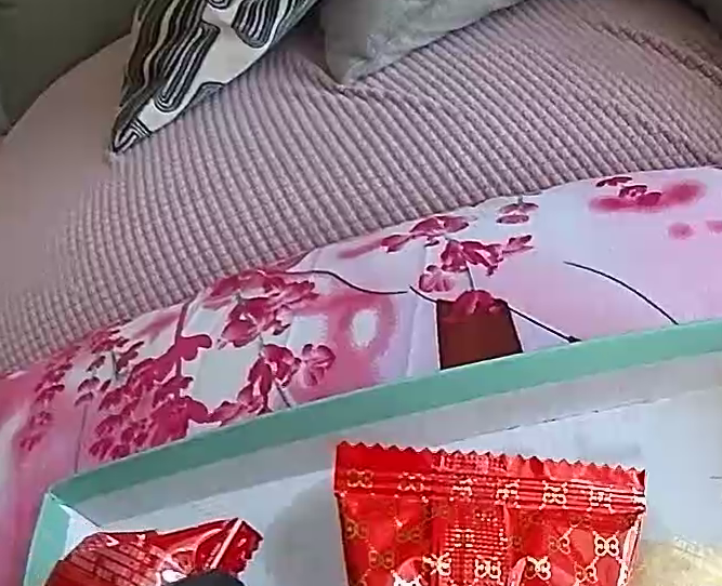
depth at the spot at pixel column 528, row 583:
10.3 cm
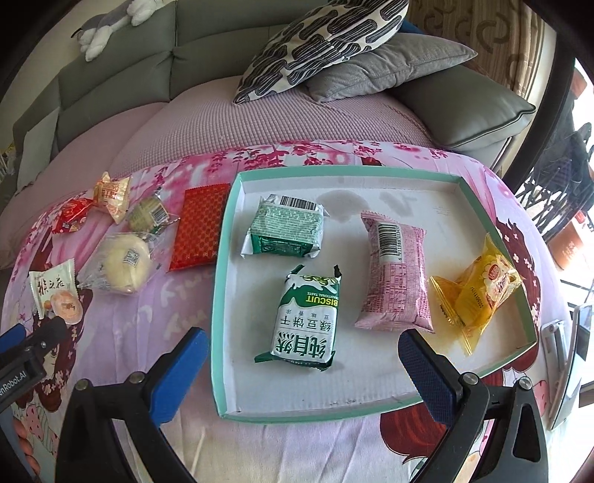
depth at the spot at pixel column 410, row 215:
23.5 cm
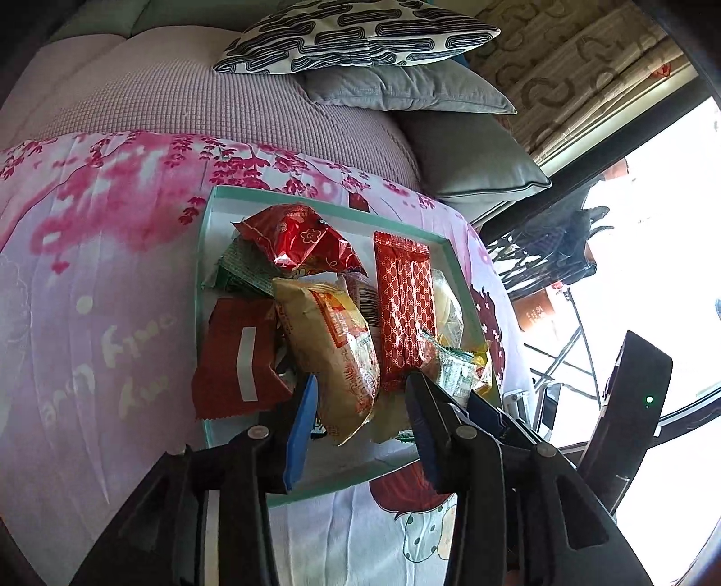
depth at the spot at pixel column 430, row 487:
21.9 cm
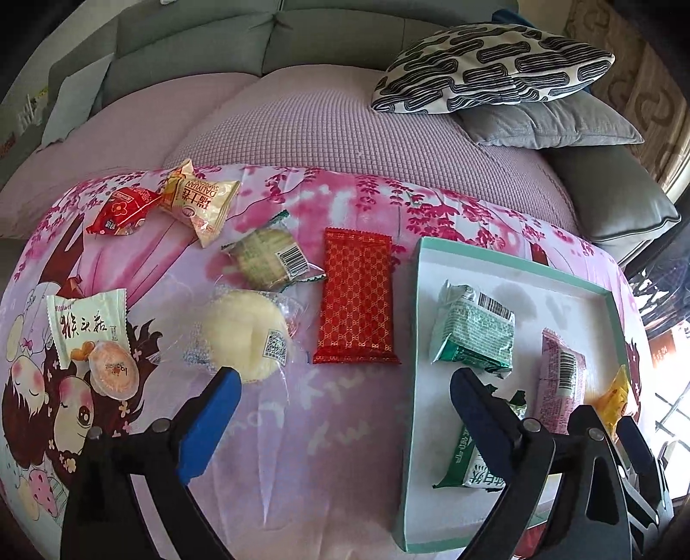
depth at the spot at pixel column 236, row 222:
23.2 cm
